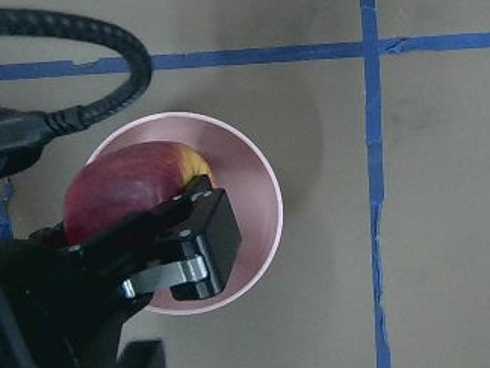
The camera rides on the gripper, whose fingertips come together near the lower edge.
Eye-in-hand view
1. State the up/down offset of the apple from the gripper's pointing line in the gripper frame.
4 mm up
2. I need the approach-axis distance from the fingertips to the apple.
161 mm
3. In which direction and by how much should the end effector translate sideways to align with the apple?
100 mm left
